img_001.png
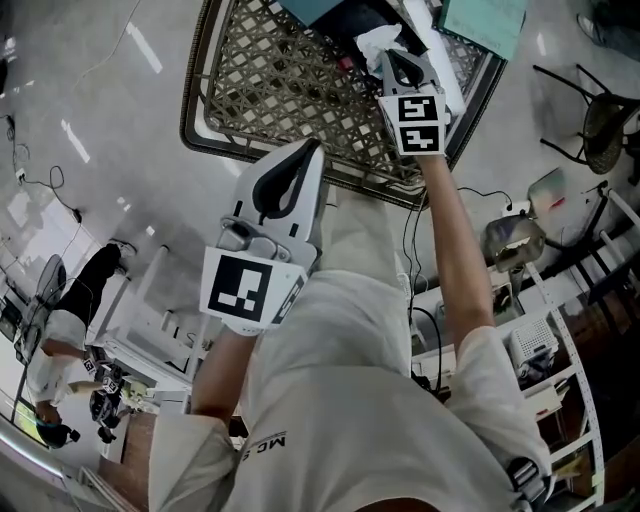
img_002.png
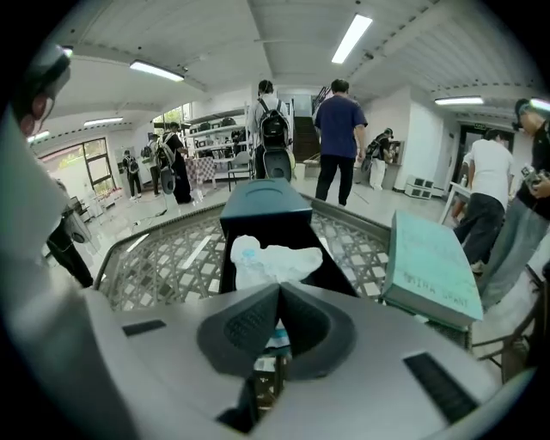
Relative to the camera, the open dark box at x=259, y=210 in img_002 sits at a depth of 20 centimeters.
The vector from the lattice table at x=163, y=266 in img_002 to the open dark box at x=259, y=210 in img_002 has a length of 23 centimeters.
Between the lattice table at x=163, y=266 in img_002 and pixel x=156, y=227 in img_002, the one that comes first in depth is the lattice table at x=163, y=266 in img_002.
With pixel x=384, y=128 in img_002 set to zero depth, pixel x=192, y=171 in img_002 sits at -50 centimeters.
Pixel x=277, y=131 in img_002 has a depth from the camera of 131 centimeters.
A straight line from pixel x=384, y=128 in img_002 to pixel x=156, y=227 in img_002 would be 513 centimeters long.
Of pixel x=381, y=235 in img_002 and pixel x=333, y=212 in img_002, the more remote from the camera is pixel x=333, y=212 in img_002.
